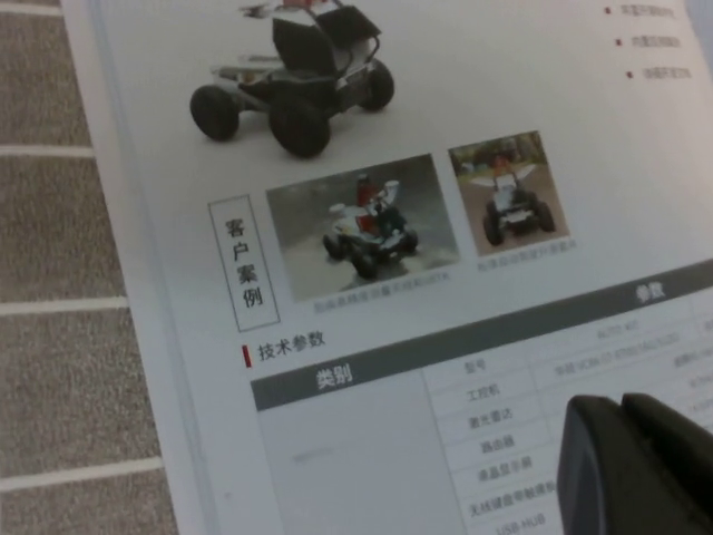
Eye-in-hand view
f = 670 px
pixel [491, 450] depth (from camera) (cm): 17.8
depth to pixel [71, 99] (cm): 17.7
camera range to pixel [241, 37] (cm): 19.1
